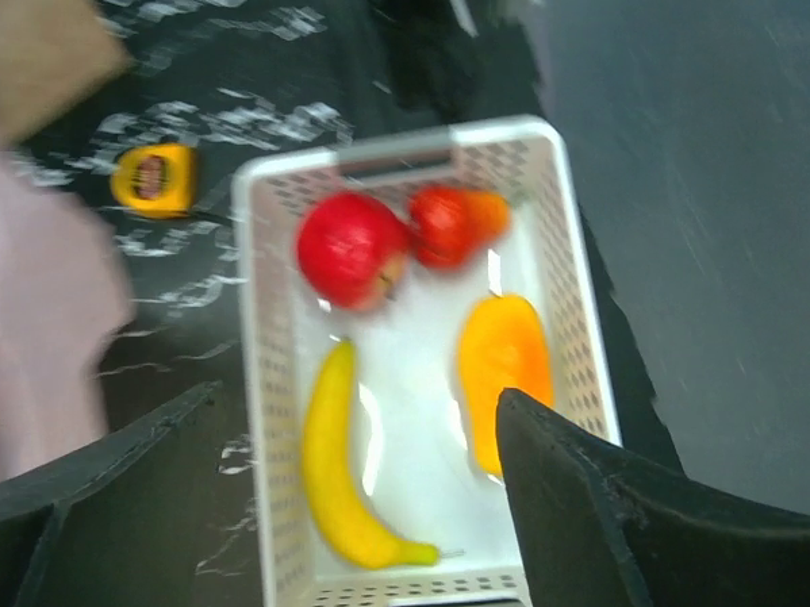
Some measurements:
Measured across, the apple at (354, 242) comes to 7.5 cm.
Measured in 3D, the distance from the basket at (336, 602) to the banana at (350, 527) is 4.6 cm.
